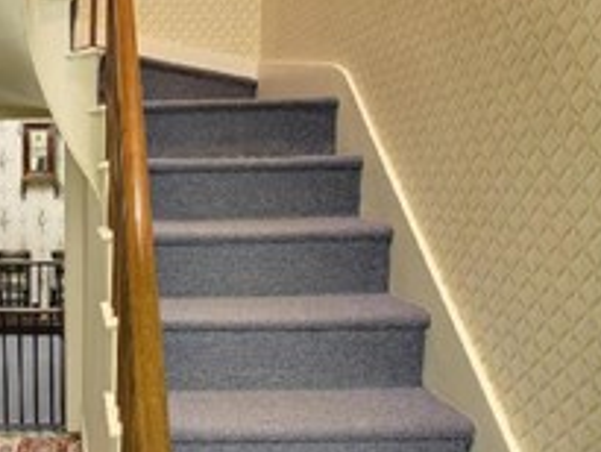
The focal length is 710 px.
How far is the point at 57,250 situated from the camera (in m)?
7.69

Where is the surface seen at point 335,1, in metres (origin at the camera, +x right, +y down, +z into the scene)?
(0.07, -0.78, 2.83)

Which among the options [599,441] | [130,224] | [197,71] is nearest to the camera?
[130,224]

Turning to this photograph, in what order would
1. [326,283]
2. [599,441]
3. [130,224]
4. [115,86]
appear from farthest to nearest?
[326,283] > [115,86] > [599,441] > [130,224]

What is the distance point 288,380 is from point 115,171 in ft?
2.37

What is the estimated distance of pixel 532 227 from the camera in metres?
1.76

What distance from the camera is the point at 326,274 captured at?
2.25 m

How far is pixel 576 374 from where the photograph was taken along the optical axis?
1.60 meters

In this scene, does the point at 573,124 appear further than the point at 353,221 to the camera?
No

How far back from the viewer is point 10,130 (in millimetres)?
7638

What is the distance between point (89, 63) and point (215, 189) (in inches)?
33.6

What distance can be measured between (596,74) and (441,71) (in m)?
0.56

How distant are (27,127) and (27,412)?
143 inches

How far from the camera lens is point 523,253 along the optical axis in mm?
1785

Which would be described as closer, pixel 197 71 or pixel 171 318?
pixel 171 318

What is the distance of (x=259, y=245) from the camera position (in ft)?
7.02

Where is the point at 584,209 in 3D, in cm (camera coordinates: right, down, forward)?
(50, -1, 162)

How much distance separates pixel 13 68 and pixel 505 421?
2497mm

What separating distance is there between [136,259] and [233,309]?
32.1 inches

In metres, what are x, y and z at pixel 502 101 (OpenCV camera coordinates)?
(0.41, -0.26, 1.89)

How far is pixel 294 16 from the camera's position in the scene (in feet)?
10.6

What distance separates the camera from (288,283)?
219 centimetres

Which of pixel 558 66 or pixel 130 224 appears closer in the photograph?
pixel 130 224
